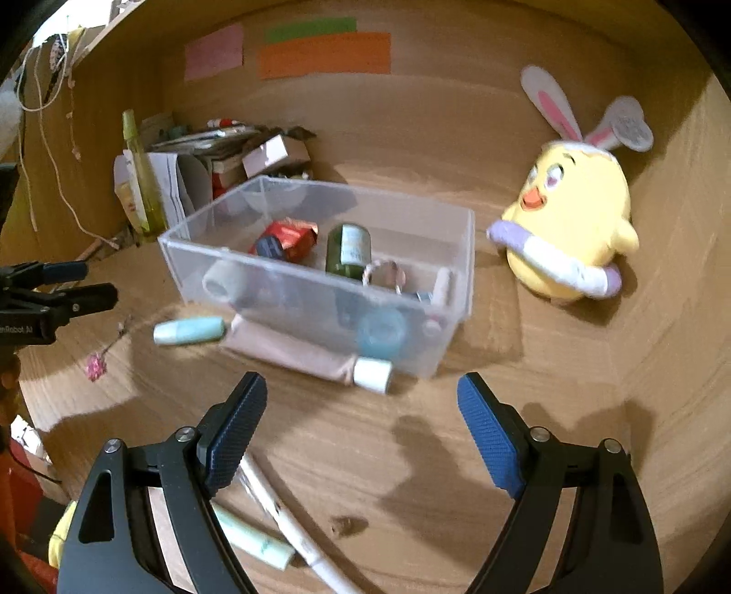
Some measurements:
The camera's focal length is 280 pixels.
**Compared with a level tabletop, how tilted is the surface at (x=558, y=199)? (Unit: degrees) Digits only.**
66

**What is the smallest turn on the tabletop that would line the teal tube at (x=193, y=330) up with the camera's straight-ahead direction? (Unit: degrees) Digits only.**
78

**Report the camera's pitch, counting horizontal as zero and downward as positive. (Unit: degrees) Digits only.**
41

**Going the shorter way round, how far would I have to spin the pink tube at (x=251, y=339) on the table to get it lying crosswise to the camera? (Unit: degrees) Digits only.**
19

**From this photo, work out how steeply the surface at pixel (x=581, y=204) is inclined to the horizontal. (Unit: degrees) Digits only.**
64

